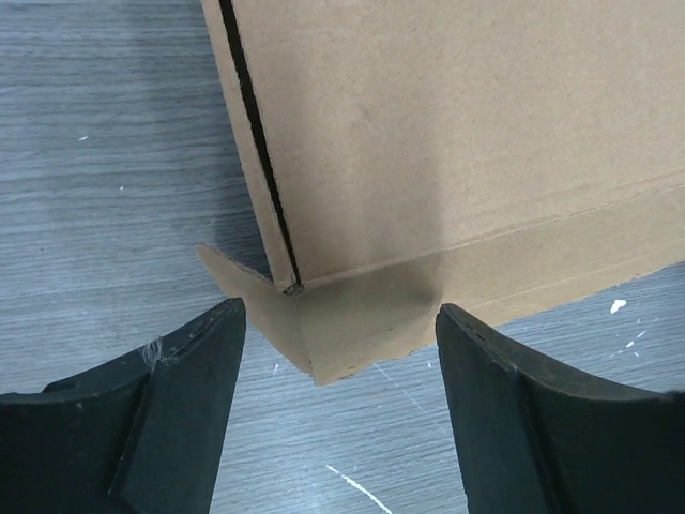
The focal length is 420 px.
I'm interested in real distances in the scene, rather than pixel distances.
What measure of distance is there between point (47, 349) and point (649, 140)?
0.241 m

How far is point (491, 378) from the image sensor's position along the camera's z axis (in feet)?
0.307

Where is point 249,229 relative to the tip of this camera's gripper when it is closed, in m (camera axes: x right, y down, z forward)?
(-0.038, -0.030, 0.030)

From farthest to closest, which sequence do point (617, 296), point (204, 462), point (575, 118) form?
point (617, 296) > point (575, 118) > point (204, 462)

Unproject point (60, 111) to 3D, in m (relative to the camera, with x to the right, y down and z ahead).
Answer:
(-0.105, -0.055, 0.154)

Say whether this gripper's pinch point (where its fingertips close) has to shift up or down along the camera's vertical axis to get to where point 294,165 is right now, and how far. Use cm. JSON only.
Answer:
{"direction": "up", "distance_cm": 4.3}

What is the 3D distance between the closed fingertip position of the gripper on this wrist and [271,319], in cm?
2.5

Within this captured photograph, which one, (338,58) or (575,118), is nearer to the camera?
(338,58)

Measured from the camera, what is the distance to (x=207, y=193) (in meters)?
0.172

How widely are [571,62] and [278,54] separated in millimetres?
91

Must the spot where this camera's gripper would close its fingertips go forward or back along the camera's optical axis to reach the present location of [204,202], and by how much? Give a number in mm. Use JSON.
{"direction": "forward", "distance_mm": 24}

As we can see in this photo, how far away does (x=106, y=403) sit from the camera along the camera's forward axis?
0.064 meters

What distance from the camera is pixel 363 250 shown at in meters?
0.126

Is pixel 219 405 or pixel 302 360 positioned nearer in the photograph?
pixel 219 405

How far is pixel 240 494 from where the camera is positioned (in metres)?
0.205

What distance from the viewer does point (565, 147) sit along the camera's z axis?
0.445ft

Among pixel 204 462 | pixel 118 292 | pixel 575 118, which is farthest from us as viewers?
pixel 118 292

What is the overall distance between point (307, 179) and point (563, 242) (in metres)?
0.097

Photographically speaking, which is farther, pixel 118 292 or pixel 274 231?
pixel 118 292

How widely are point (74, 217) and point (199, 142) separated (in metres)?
0.057

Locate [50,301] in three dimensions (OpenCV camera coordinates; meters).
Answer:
(-0.118, 0.017, 0.167)

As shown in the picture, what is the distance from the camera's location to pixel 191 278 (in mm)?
178

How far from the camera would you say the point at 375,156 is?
12.1 centimetres

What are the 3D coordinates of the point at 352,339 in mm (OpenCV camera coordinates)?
(3, 28, 146)

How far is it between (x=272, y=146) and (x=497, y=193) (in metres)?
0.072

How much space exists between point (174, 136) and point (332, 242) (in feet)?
0.288

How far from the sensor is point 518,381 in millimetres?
81
